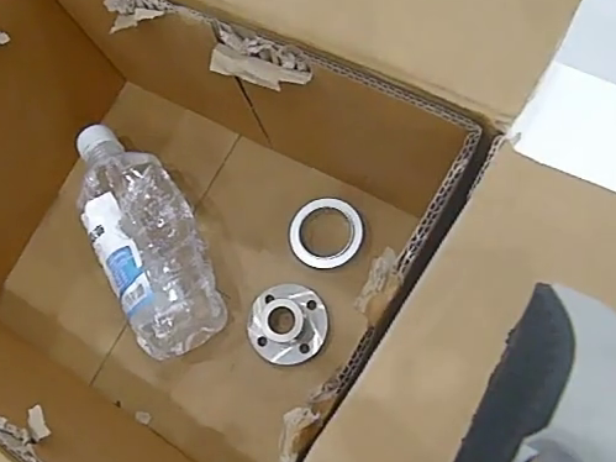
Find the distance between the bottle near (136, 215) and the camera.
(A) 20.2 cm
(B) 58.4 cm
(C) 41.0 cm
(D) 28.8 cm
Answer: C
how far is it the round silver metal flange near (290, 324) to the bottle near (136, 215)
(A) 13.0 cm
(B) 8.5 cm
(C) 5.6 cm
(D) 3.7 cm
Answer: A
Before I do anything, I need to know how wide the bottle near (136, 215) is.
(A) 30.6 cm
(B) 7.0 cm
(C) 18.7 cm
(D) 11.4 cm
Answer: B
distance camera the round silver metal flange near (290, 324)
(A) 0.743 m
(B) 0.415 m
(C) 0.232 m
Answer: B
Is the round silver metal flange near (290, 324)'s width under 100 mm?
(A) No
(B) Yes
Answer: B
